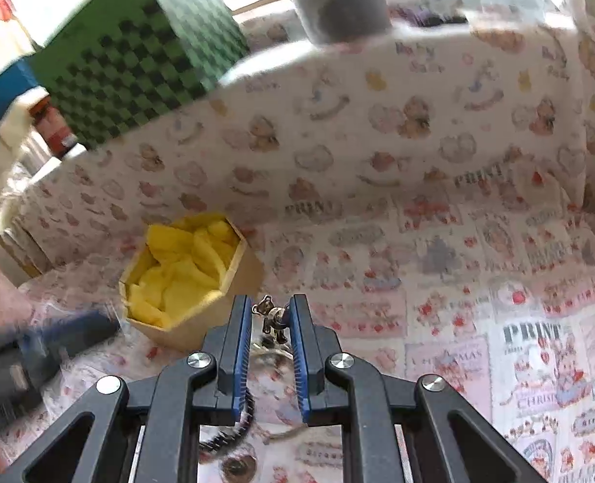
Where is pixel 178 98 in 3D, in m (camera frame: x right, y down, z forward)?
(-0.095, -0.116, 0.208)

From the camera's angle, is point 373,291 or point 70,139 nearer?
point 373,291

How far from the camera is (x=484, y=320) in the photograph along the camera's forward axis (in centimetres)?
15.9

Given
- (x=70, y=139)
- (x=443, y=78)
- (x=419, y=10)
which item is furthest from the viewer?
(x=70, y=139)

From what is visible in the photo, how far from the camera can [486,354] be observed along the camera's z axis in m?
0.145

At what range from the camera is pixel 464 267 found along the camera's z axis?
0.190 metres

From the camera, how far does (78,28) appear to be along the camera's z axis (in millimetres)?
150

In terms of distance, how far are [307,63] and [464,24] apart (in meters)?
0.138

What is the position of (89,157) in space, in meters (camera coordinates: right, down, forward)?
(-0.257, -0.102, 0.295)

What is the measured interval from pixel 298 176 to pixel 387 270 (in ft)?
0.417

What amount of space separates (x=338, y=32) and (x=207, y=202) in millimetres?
227

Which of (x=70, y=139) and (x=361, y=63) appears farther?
(x=70, y=139)

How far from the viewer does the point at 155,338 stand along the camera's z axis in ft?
0.701

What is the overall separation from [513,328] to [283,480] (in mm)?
162

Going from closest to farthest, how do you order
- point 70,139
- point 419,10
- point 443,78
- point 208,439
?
point 208,439 → point 443,78 → point 419,10 → point 70,139

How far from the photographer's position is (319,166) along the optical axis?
0.884 feet

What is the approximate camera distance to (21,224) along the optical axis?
432mm

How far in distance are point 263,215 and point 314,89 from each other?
144mm

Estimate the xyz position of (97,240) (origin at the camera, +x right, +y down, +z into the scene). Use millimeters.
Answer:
(-345, 1, 433)

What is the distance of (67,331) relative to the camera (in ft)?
0.376

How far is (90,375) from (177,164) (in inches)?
9.33

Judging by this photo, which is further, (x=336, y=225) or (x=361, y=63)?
(x=336, y=225)

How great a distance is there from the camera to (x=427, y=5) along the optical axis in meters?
0.216
